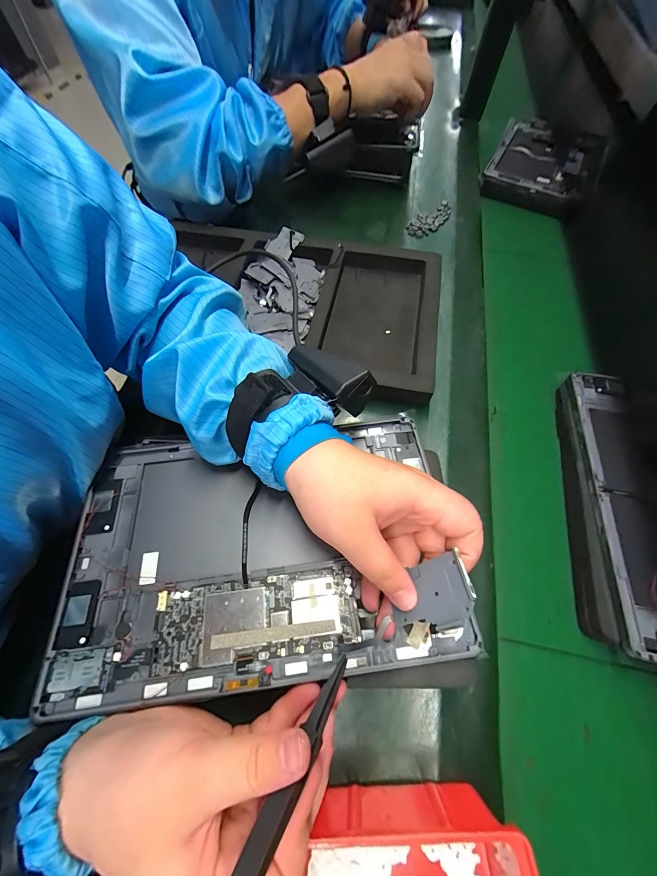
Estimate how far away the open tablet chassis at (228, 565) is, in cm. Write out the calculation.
Opposite edges: (36, 681), (482, 641)
True span ≈ 31.9 cm
Span in pixels = √((482 - 36)² + (681 - 641)²) = 448 px
Focal length ≈ 320 px
Depth = focal length · true span / span in pixels = 320 · 31.9 / 448 = 22.8 cm
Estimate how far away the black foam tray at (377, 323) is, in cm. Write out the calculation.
Opposite edges: (376, 247), (376, 398)
True span ≈ 17.6 cm
Span in pixels = 398 - 247 = 151 px
Depth = focal length · true span / span in pixels = 320 · 17.6 / 151 = 37.3 cm
